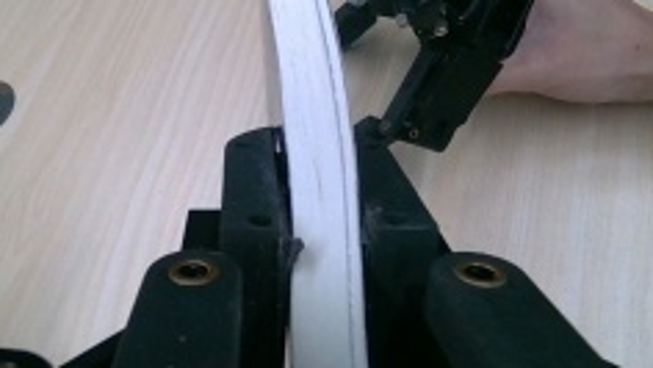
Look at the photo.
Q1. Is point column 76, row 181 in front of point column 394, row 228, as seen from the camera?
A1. no

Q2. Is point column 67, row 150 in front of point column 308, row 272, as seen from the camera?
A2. no

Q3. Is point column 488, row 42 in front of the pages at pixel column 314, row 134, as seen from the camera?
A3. no

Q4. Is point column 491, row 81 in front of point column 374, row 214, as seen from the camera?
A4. no

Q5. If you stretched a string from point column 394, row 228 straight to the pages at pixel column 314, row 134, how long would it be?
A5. around 0.7 inches

